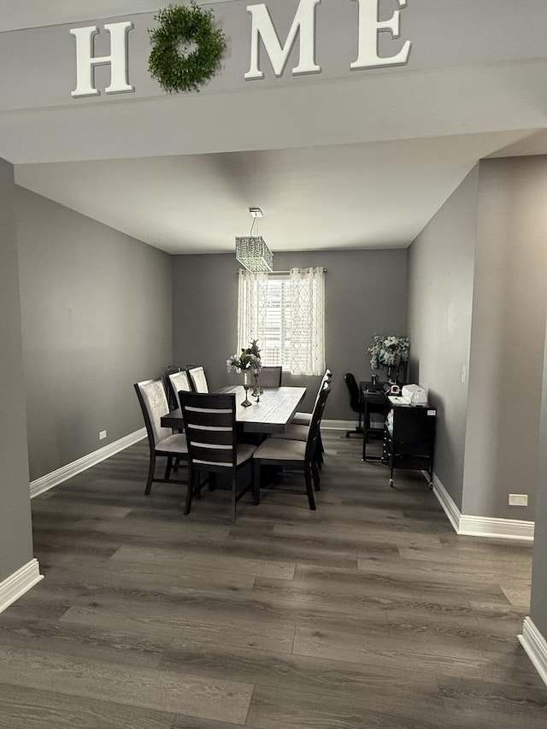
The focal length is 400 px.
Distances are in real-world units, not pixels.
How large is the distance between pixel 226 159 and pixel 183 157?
295 millimetres

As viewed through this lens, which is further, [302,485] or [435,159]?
[302,485]

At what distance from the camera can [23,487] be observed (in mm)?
2205

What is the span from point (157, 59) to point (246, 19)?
397 millimetres

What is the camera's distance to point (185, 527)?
9.51 ft

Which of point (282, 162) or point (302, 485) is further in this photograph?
point (302, 485)

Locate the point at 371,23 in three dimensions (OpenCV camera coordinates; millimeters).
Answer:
(358, -1249, 1447)

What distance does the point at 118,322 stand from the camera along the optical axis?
4824mm

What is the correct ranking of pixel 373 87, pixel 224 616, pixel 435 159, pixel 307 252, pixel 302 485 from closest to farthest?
pixel 373 87
pixel 224 616
pixel 435 159
pixel 302 485
pixel 307 252

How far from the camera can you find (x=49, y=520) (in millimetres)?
2990

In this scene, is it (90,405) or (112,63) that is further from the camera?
(90,405)

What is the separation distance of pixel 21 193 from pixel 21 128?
1.80 m

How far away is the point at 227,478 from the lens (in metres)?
3.73

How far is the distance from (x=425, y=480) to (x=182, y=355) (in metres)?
4.07

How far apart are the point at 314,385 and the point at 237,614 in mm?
4151

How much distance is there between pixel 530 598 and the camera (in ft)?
6.68

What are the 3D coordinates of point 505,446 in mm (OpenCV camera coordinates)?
(1630, 577, 2777)

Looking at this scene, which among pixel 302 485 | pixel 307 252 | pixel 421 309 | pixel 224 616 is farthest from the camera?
pixel 307 252

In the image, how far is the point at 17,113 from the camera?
5.82 ft

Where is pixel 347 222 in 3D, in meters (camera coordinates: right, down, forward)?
(0.81, -1.56, 4.35)

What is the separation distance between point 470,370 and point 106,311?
3833mm

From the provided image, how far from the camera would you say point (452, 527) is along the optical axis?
9.61 feet

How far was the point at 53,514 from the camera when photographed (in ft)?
10.1
